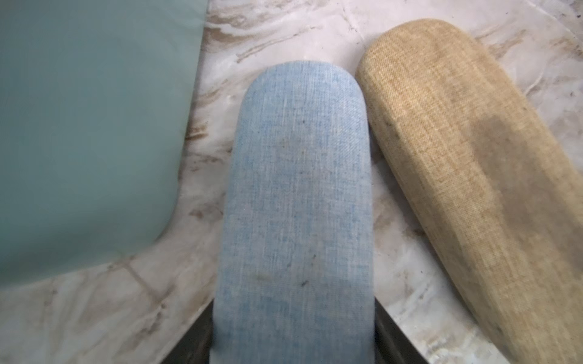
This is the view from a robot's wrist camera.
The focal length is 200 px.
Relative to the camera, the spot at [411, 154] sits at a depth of 86mm.
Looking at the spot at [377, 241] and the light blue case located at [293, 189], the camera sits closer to the light blue case located at [293, 189].
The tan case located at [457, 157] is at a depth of 81mm.
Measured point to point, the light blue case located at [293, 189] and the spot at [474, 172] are 70mm apart.
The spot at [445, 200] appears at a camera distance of 81mm.
